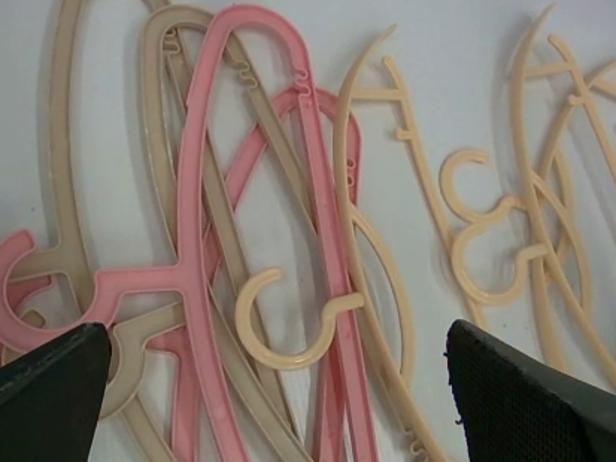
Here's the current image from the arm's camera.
**Any idea how far the spot at (394, 252) is from the spot at (516, 200), in centimeters?**
12.9 cm

**Less than 5 cm between the lens and the spot at (560, 389)?**
No

**From where this photo was taken, how far away is the spot at (410, 90), in centimeters?**
49.7 cm

**Can you estimate how far the spot at (470, 304) is from the spot at (109, 227), in centimeters?**
27.3 cm

**Not the pixel distance, the real one: how far is the spot at (258, 103) from the spot at (410, 90), in centimeters?**
14.0 cm

